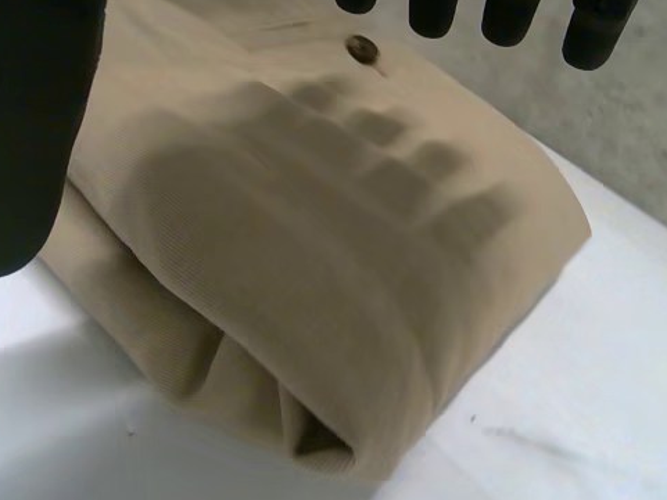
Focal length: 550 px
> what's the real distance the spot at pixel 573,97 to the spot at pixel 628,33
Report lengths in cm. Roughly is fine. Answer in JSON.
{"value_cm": 8}
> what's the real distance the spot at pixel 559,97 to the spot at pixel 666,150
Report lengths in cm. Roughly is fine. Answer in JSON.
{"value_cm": 13}
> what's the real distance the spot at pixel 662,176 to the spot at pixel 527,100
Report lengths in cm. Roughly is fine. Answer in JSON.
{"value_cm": 17}
